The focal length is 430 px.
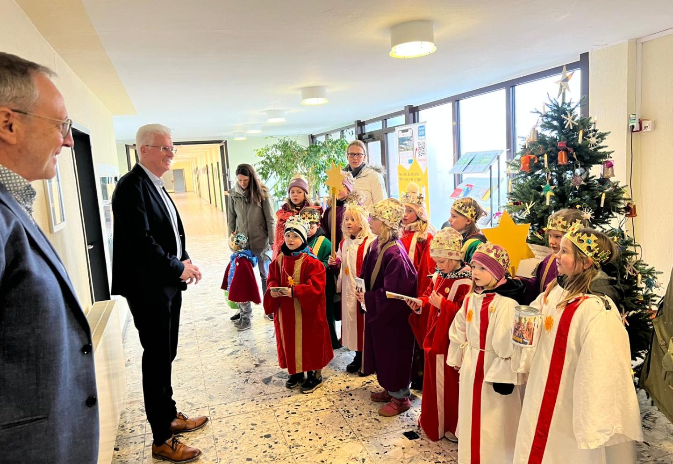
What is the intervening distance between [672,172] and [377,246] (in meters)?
2.65

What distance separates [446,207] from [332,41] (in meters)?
4.42

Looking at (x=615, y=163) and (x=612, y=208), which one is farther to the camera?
(x=615, y=163)

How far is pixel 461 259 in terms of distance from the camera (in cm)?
225

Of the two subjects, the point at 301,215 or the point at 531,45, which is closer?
the point at 301,215

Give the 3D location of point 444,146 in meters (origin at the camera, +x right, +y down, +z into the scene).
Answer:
(1.75, -1.38, 6.88)

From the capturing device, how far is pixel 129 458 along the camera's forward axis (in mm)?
2367

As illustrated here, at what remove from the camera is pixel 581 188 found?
2.43m

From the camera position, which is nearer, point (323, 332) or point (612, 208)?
point (612, 208)

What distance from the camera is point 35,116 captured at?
3.29 feet

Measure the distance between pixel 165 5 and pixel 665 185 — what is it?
12.9 feet

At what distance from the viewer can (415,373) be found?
2.86 m

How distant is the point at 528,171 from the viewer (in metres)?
2.65

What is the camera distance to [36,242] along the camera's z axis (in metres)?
0.99

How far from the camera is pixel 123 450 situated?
245cm

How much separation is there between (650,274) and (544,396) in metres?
1.08

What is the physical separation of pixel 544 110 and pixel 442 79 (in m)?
2.73

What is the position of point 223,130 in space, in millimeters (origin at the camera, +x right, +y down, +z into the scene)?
(-2695, -2416, 10180)

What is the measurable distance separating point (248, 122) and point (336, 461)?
7.36m

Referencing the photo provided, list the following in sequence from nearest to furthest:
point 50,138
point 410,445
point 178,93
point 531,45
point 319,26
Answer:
point 50,138 < point 410,445 < point 319,26 < point 531,45 < point 178,93

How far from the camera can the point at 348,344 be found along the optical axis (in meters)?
3.19

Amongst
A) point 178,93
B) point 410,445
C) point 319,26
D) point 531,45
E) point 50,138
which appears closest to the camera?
point 50,138

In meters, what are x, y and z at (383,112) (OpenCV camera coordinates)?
(0.90, -2.32, 8.29)
